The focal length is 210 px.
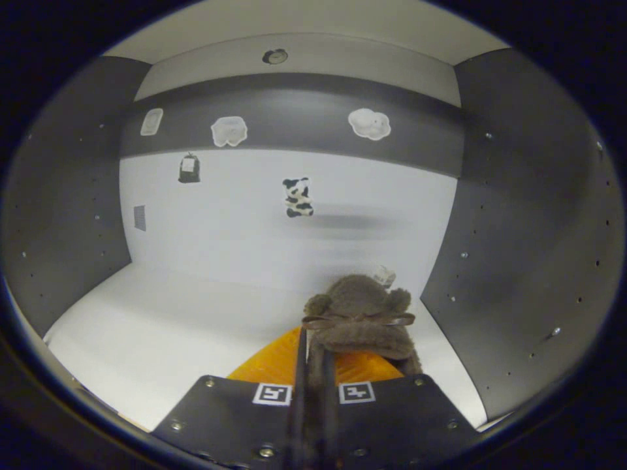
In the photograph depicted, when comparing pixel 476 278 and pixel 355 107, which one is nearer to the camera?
pixel 476 278

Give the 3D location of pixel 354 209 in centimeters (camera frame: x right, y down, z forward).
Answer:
(4.7, -3.3, 23.4)

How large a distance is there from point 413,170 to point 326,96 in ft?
0.453

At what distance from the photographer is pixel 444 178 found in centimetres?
21.5

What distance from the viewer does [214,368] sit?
0.460 feet

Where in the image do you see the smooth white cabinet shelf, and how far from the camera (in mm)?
(170, 326), 176 mm

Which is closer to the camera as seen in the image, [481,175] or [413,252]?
[481,175]

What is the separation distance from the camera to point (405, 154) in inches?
8.19

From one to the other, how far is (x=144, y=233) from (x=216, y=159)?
0.178m

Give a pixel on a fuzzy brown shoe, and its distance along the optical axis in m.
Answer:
[361, 316], 0.114 m

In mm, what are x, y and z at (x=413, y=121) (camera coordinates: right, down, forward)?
(117, -151, 191)

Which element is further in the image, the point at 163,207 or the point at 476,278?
the point at 163,207

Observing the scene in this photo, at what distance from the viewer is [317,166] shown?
0.218 metres

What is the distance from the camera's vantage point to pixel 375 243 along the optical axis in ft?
0.816

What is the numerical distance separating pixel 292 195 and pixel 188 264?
0.190m

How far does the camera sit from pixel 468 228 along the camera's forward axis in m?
0.192

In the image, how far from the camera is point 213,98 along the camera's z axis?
181 mm

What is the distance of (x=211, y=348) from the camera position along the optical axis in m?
0.164

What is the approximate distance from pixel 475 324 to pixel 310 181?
252 mm
